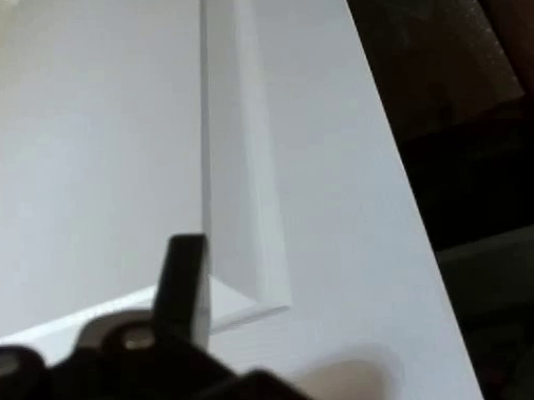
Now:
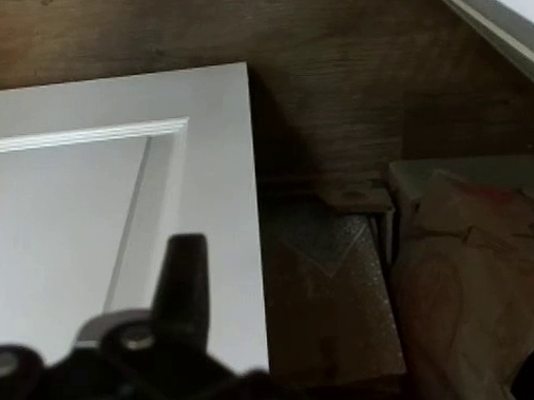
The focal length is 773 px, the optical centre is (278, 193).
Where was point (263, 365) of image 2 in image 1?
[372, 100]
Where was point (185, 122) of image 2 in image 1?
out of view
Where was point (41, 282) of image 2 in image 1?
[134, 84]
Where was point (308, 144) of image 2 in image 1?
out of view
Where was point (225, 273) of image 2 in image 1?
[312, 25]
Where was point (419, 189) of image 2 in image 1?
out of view
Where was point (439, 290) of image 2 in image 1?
out of view
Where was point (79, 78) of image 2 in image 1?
out of view
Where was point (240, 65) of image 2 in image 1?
out of view
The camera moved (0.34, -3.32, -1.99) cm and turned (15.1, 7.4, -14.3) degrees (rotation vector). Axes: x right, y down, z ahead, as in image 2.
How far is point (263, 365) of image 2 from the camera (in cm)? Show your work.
In image 1: (372, 100)
Lens distortion: small
With the camera's turn undone = (372, 100) rotated by (-15.1, -7.4, 14.3) degrees = (267, 317)
Disparity in y = 317 - 365 = -48 px
Pixels from centre = 317 - 193 = 124 px
Depth = (focal length · move down - pixels from centre · move ahead) / disparity = (773 · (-3.32) - 124 · (-1.99)) / (-48) = (-2566.36 - (-246.76)) / (-48) = -2319.6 / (-48) = 48.3 cm
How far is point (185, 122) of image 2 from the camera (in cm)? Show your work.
In image 1: out of view, so can't triangulate
Depth ≈ 91.5 cm
